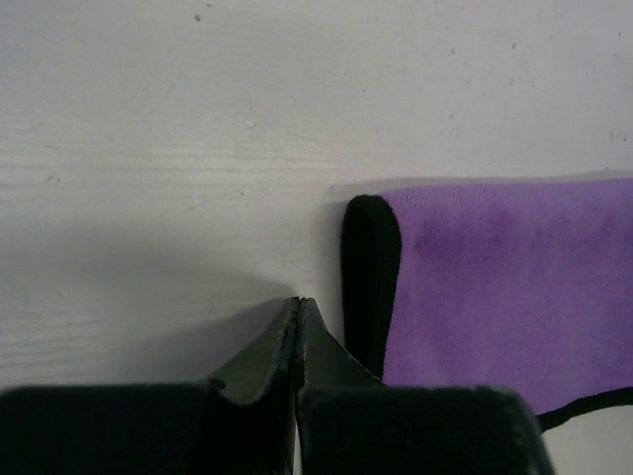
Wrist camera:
In camera coordinates, the spot at pixel (143, 320) has a depth of 13 cm.
The image puts the spot at pixel (219, 124) at a depth of 14 cm.
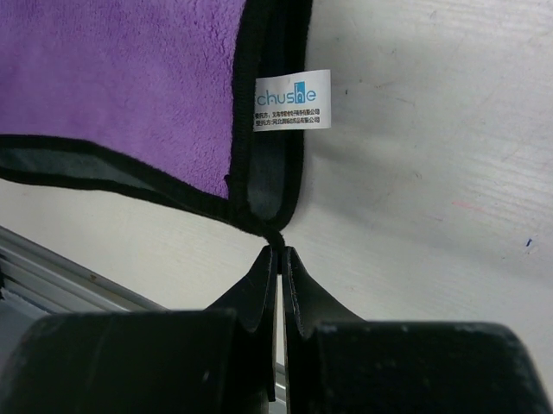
In camera coordinates, the spot at pixel (310, 155) has a depth of 18 cm.
The image puts the spot at pixel (510, 149) at a depth of 15 cm.
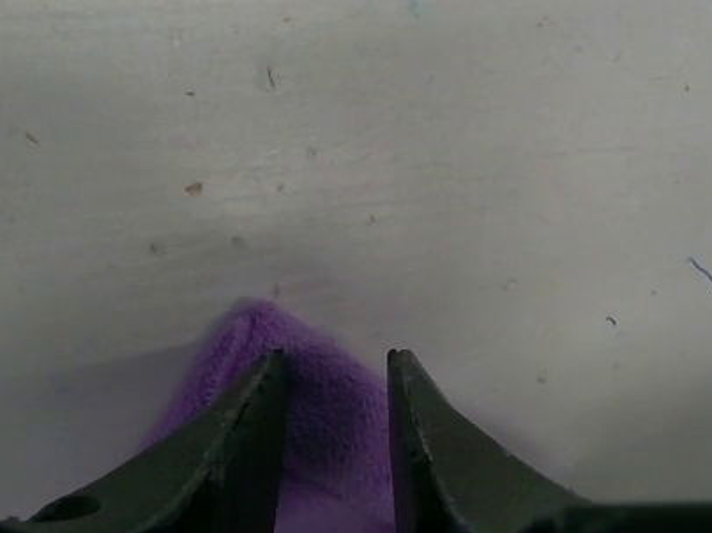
In camera coordinates, the spot at pixel (419, 373) has a depth of 13 cm.
The image puts the spot at pixel (9, 82) at a depth of 13 cm.
